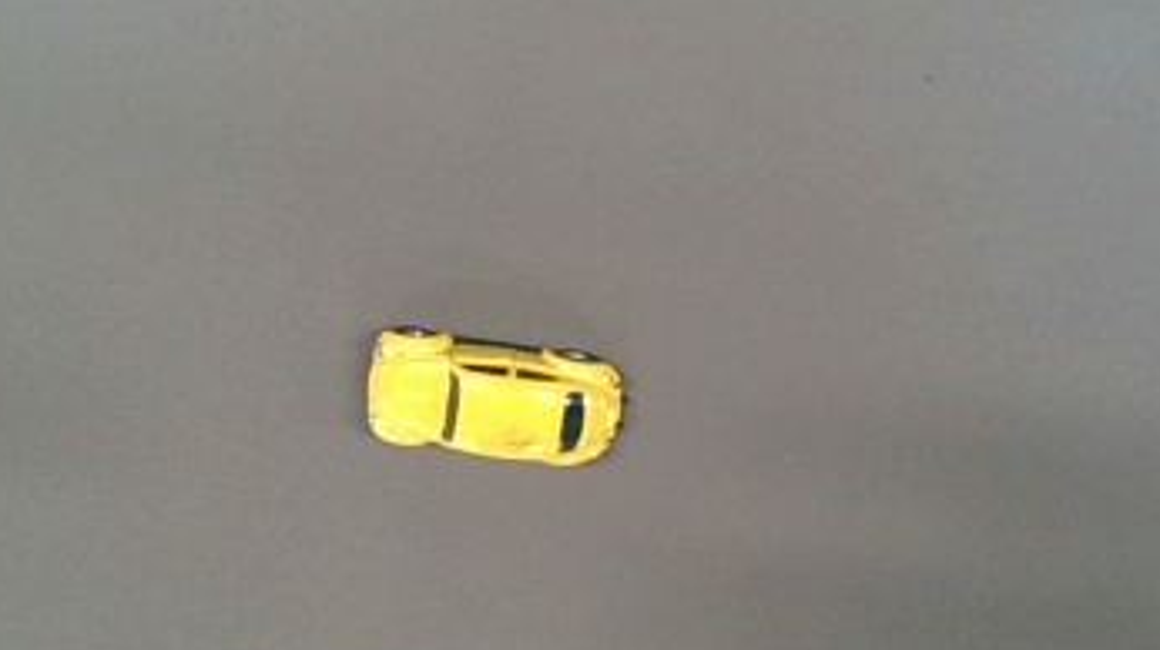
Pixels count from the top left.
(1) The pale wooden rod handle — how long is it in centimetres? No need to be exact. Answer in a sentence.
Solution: No pale wooden rod handle in view, so I can't say.
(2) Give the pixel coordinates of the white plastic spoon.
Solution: The camera can't see the white plastic spoon from here.
